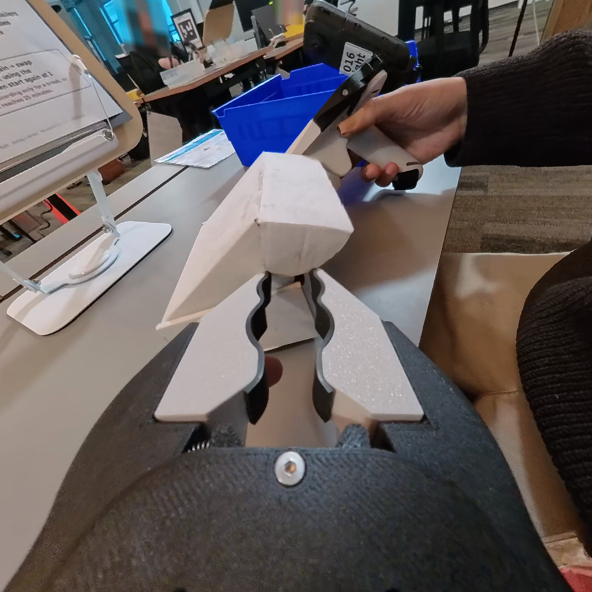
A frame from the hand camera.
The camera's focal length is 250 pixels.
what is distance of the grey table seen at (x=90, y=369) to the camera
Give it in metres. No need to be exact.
0.25 metres
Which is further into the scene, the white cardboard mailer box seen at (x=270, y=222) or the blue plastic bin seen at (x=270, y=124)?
the blue plastic bin
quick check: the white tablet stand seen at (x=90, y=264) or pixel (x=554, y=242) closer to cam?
the white tablet stand seen at (x=90, y=264)
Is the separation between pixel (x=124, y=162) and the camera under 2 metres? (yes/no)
no
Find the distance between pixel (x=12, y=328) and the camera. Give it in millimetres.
336 millimetres
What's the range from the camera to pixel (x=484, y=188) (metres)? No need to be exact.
1.43 metres
